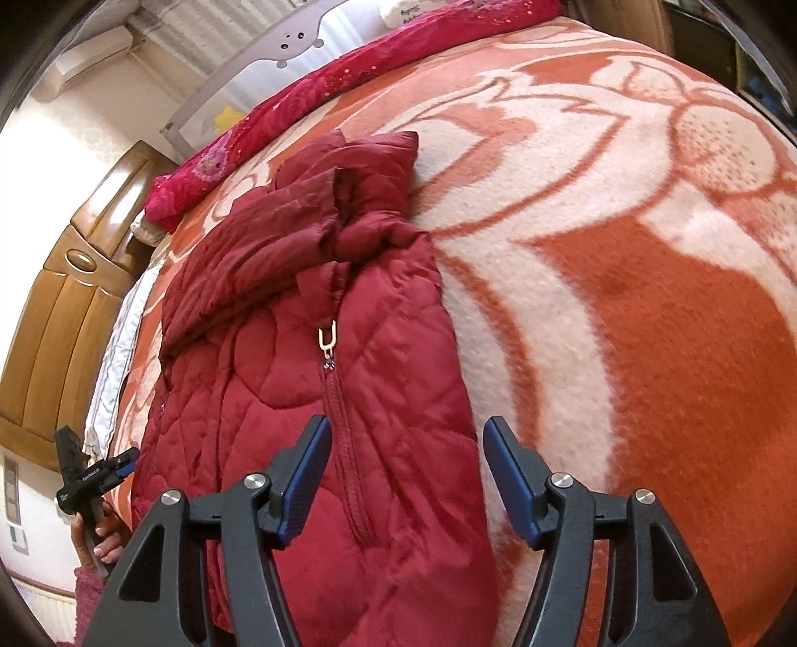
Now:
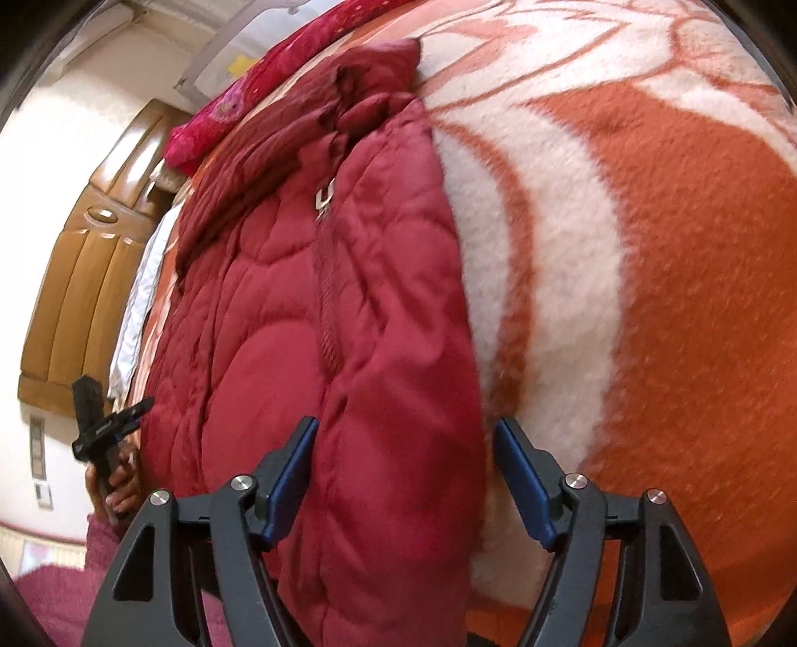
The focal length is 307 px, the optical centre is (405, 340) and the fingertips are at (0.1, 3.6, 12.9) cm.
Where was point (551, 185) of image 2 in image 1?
[558, 364]
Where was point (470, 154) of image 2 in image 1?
[476, 307]
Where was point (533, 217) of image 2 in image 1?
[539, 402]
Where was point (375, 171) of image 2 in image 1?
[391, 344]
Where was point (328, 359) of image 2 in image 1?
[362, 534]
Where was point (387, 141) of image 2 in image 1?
[399, 299]
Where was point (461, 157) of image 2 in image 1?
[467, 308]
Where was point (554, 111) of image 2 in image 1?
[561, 260]
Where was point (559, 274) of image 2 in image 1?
[559, 464]
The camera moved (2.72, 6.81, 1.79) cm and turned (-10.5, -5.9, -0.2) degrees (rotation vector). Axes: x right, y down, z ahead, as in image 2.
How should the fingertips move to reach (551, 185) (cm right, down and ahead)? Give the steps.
Match in image 1: (558, 364)
Lens distortion: too large to triangulate
Estimated depth ≈ 13.4 cm
Right of the camera ≈ 7.7 cm
Down from the camera ≈ -8.2 cm
Offset = (right, down, depth) - fingertips = (7.7, -8.2, 13.4) - (0.1, 3.6, 12.9) = (7.6, -11.8, 0.5) cm
Between the fingers? no
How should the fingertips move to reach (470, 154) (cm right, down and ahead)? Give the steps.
Match in image 1: (476, 307)
Lens distortion: too large to triangulate
Estimated depth ≈ 17.8 cm
Right of the camera ≈ 4.4 cm
Down from the camera ≈ -12.7 cm
Offset = (right, down, depth) - fingertips = (4.4, -12.7, 17.8) - (0.1, 3.6, 12.9) = (4.3, -16.3, 4.9) cm
Between the fingers? no
